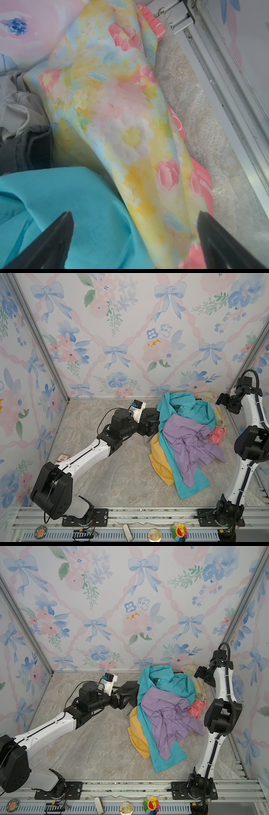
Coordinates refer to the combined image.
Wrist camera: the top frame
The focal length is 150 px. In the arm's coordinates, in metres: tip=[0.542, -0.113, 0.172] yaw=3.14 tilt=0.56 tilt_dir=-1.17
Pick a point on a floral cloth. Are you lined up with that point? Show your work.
Floral cloth: pixel (117, 116)
Spot straight below the gripper: (146, 195)
Offset right in the image ≈ -0.032 m
Offset up in the image ≈ 0.071 m
Image right, in the arm's axes = (cos(yaw), sin(yaw)) = (cos(3.14), sin(3.14)) = (-1.000, 0.002)
Image up, in the arm's axes = (-sin(yaw), cos(yaw)) = (-0.002, -1.000)
Move = offset right · image right + offset up · image up = -0.032 · (-1.000, 0.002) + 0.071 · (-0.002, -1.000) = (0.032, -0.071) m
Target = tip + move = (0.542, -0.113) + (0.032, -0.071) = (0.574, -0.184) m
Length of the move = √(0.032² + (-0.071)²) = 0.078 m
Lined up (within 0.02 m)? 0.078 ≥ 0.02, so no
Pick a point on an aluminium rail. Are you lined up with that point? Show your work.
Aluminium rail: pixel (234, 116)
Spot straight below the gripper: (146, 195)
Offset right in the image ≈ 0.120 m
Offset up in the image ≈ 0.082 m
Image right, in the arm's axes = (cos(yaw), sin(yaw)) = (cos(3.14), sin(3.14)) = (-1.000, 0.002)
Image up, in the arm's axes = (-sin(yaw), cos(yaw)) = (-0.002, -1.000)
Move = offset right · image right + offset up · image up = 0.120 · (-1.000, 0.002) + 0.082 · (-0.002, -1.000) = (-0.120, -0.082) m
Target = tip + move = (0.542, -0.113) + (-0.120, -0.082) = (0.422, -0.195) m
Length of the move = √((-0.120)² + (-0.082)²) = 0.145 m
Lined up (within 0.02 m)? 0.145 ≥ 0.02, so no
